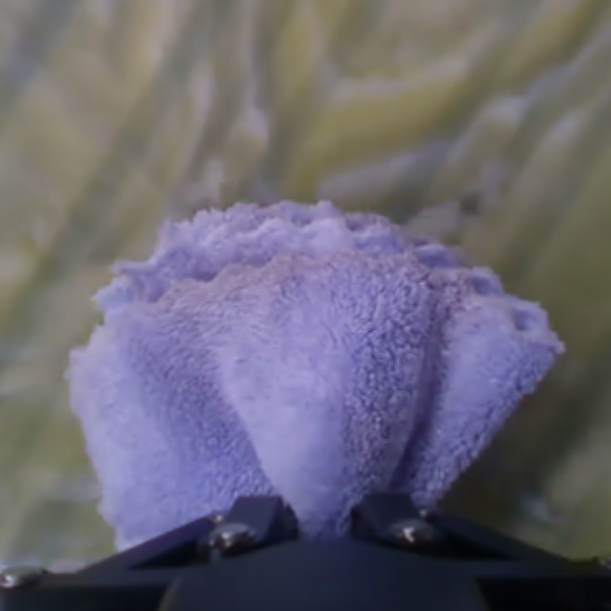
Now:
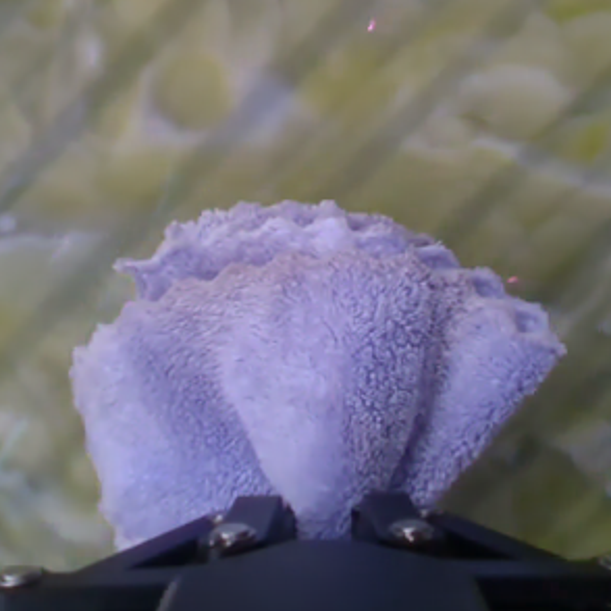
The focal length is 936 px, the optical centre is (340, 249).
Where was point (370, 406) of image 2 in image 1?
moved
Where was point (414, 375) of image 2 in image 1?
moved
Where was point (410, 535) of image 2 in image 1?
on the gripper
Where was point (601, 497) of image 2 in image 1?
out of view
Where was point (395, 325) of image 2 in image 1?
moved
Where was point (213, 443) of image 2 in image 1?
moved
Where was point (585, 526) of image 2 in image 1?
out of view
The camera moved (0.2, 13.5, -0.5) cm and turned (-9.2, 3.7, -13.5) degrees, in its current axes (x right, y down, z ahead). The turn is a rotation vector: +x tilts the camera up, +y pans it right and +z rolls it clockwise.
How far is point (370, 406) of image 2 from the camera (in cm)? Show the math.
Same point in image 1: it moved, so can't triangulate
Depth by eye: about 17.3 cm
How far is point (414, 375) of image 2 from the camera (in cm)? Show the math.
Same point in image 1: it moved, so can't triangulate
Depth by eye: about 17.8 cm
